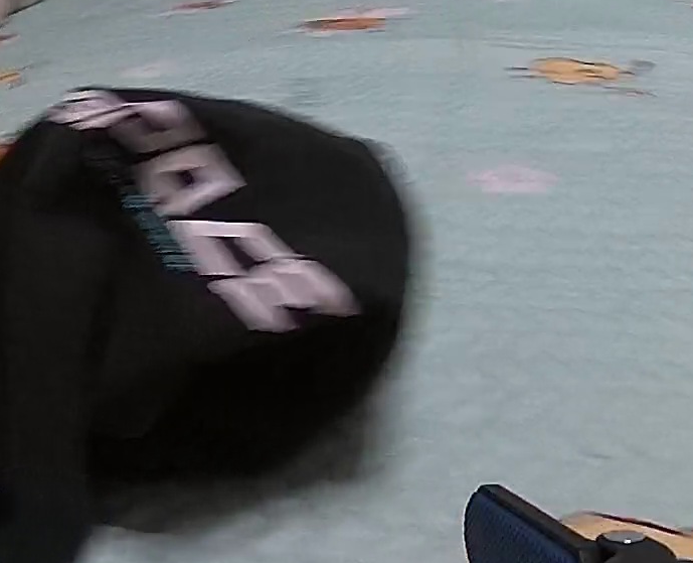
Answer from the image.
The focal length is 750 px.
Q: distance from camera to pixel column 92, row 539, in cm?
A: 26.7 centimetres
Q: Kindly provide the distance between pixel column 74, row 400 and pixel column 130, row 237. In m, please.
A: 0.063 metres
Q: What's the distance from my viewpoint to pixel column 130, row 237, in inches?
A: 10.6 inches
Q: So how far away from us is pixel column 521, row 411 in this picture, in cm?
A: 31.1 centimetres
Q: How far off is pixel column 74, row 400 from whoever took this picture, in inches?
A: 9.8 inches
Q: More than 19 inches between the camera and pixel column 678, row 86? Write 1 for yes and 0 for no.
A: 1
